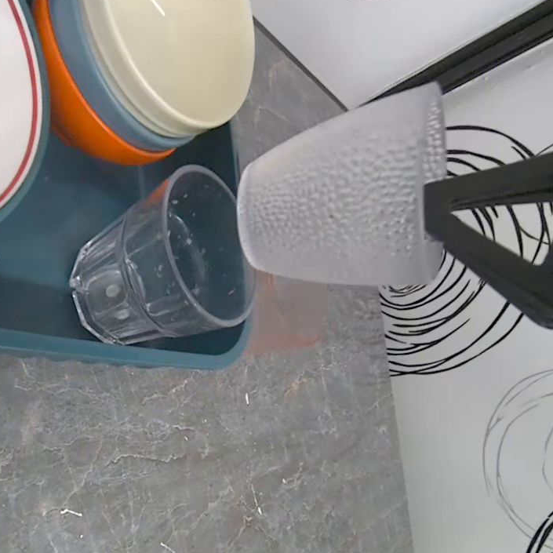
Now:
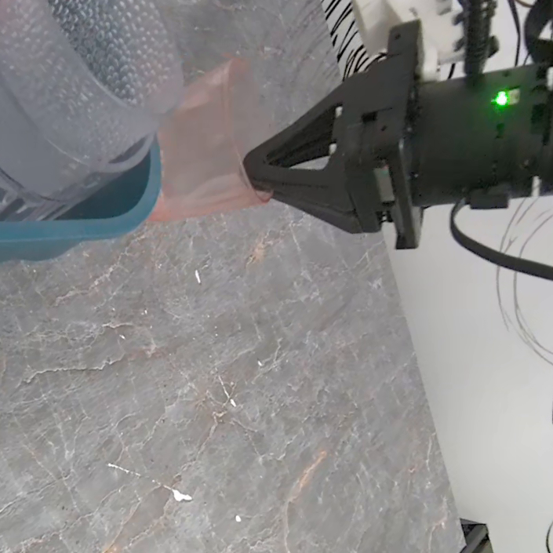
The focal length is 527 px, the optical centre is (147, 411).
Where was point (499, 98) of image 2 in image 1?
moved
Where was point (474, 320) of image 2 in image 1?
[461, 479]
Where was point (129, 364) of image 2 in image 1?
[187, 462]
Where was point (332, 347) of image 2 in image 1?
[341, 478]
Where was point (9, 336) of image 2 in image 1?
[107, 422]
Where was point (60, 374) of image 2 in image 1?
[138, 460]
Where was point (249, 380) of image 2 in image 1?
[274, 493]
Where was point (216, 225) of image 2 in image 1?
[266, 358]
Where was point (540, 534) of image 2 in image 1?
out of view
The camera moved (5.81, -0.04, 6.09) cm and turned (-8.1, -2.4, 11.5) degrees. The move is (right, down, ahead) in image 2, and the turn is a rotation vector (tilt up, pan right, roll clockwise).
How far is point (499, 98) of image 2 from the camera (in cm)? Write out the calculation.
In image 1: it moved, so can't triangulate
Depth by eye ~ 24.5 cm
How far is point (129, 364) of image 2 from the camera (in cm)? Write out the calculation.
In image 1: (187, 462)
Lens distortion: small
Corrected for the turn = (187, 462) rotated by (8.1, 2.4, -11.5) degrees = (211, 377)
Shift in x = 211 - 129 = 82 px
Pixels from centre = 211 - 147 = 64 px
Depth = (focal length * move right - pixels from centre * move ahead) / shift = (527 * 5.81 - 64 * 6.09) / 82 = (3061.87 - 389.76) / 82 = 2672.11 / 82 = 32.6 cm
